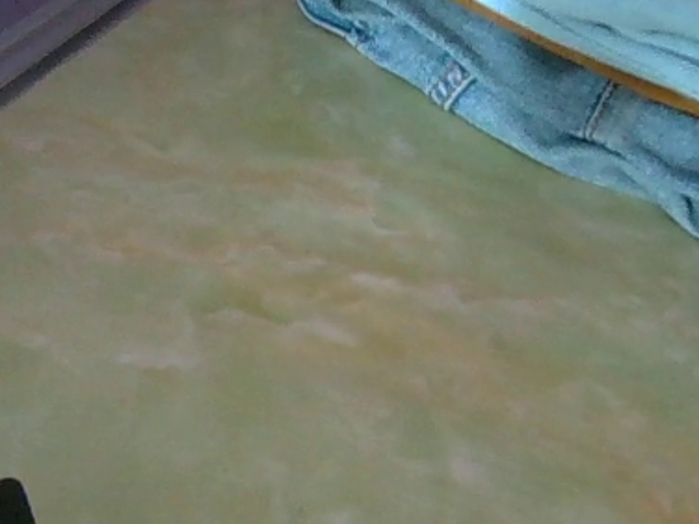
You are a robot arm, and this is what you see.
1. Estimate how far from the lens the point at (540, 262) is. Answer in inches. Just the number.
9.6
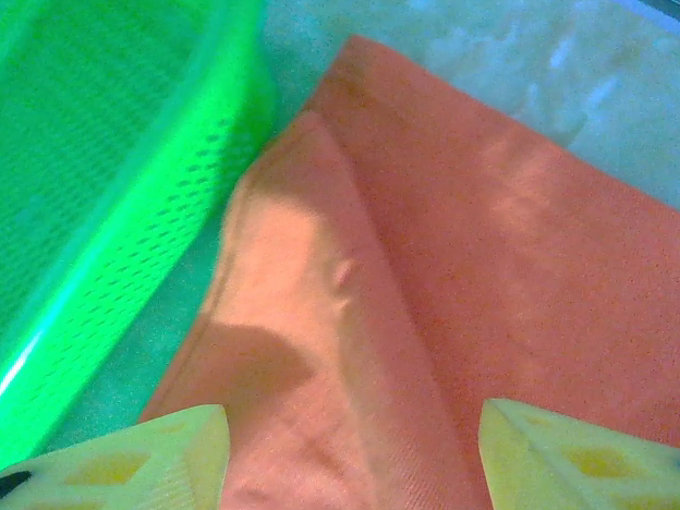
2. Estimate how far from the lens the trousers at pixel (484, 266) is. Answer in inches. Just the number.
7.4
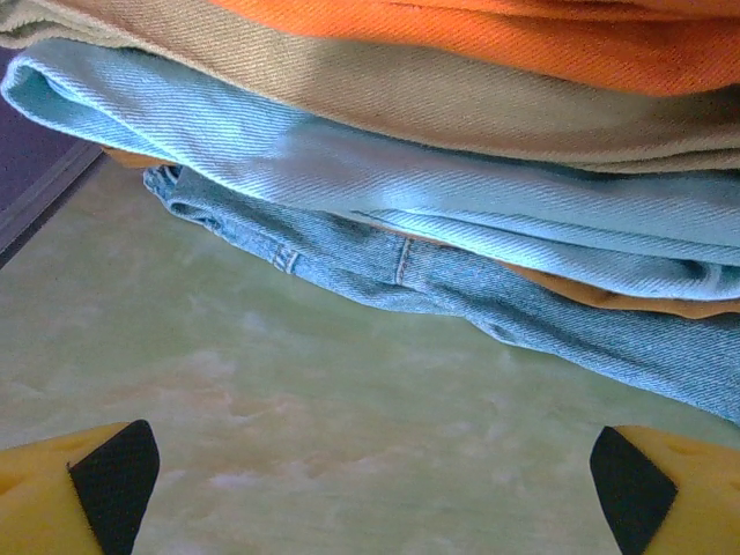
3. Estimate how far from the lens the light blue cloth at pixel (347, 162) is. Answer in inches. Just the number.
6.0
